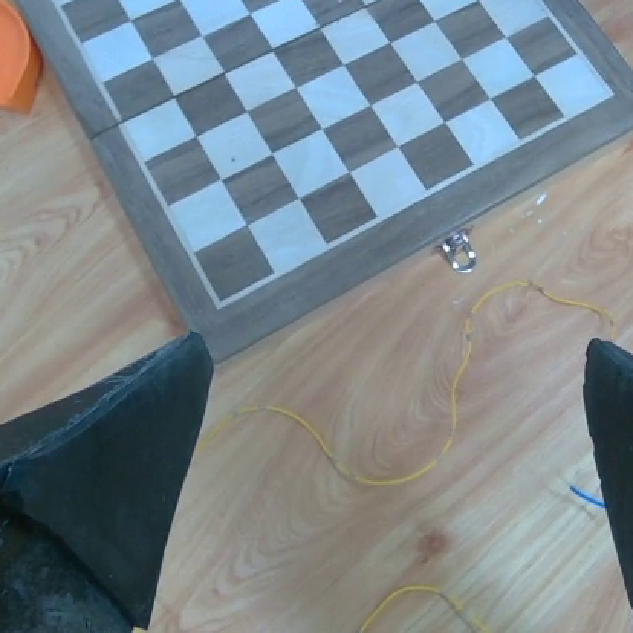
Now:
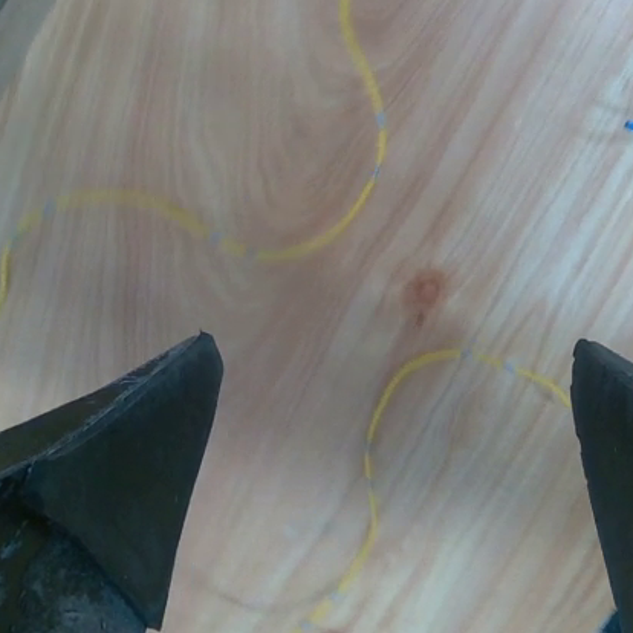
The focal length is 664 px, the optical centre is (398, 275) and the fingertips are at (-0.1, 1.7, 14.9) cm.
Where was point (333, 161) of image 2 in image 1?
[414, 447]
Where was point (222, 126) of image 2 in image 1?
[366, 406]
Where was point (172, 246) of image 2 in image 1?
[309, 455]
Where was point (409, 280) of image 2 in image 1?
[427, 533]
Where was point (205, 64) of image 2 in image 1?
[373, 375]
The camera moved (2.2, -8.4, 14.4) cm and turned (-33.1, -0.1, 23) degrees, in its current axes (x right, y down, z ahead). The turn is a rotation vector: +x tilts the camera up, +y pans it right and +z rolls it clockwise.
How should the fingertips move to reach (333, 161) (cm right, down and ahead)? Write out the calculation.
In image 1: (414, 447)
Lens distortion: small
Corrected for the turn = (414, 447) rotated by (33.1, 0.1, -23) degrees = (404, 41)
Shift in y = 41 − 161 = -120 px
Pixels from centre = 41 − 275 = -234 px
Depth = (focal length × move down − pixels from centre × move ahead) / shift = (664 × (-8.4) − (-234) × 14.4) / (-120) = (-5577.6 − (-3369.6)) / (-120) = -2208 / (-120) = 18.4 cm
Right of the camera = (x − centre x) × depth / focal length = (333 − 398) × 18.4 / 664 = -1.8 cm
Down from the camera = (y − centre y) × depth / focal length = (161 − 275) × 18.4 / 664 = -3.2 cm
From the fingertips = (right, down, depth) − fingertips = (-1.8, -3.2, 18.4) − (-0.1, 1.7, 14.9) = (-1.7, -4.9, 3.5) cm
Would closing now pinch that exact spot? no
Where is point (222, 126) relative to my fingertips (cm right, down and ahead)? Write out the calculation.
In image 1: (366, 406)
Lens distortion: small
Corrected for the turn = (366, 406) rotated by (33.1, 0.1, -23) degrees = (341, 21)
Shift in x = 341 − 222 = 119 px
Pixels from centre = 341 − 398 = -57 px
Depth = (focal length × move right − pixels from centre × move ahead) / shift = (664 × 2.2 − (-57) × 14.4) / 119 = (1460.8 − (-820.8)) / 119 = 2281.6 / 119 = 19.2 cm
Right of the camera = (x − centre x) × depth / focal length = (222 − 398) × 19.2 / 664 = -5.1 cm
Down from the camera = (y − centre y) × depth / focal length = (126 − 275) × 19.2 / 664 = -4.3 cm
From the fingertips = (right, down, depth) − fingertips = (-5.1, -4.3, 19.2) − (-0.1, 1.7, 14.9) = (-5.0, -6.0, 4.3) cm
Would closing now pinch that exact spot? no
